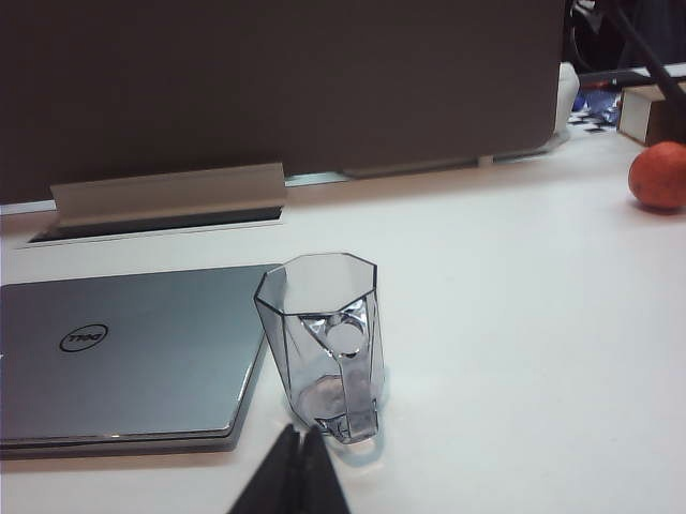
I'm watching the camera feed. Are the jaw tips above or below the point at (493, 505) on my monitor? Above
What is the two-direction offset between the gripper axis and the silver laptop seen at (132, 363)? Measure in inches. Left 6.7 in / down 7.8 in
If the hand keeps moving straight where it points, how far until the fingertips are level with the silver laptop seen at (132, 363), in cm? 22.4 cm
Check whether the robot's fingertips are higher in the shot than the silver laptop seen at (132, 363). No
